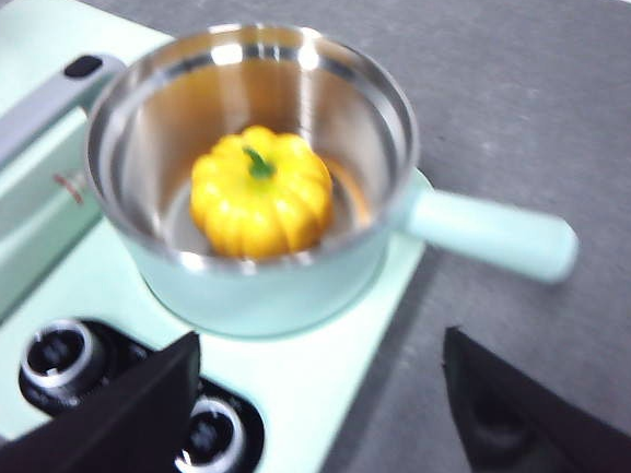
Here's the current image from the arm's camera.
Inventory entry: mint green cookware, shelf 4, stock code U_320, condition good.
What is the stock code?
The stock code is U_320.
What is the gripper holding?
Nothing
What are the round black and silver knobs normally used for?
They are normally turned to adjust a setting, such as heat.
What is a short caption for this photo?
Yellow pumpkin in a pot
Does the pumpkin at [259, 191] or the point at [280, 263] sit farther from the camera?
the pumpkin
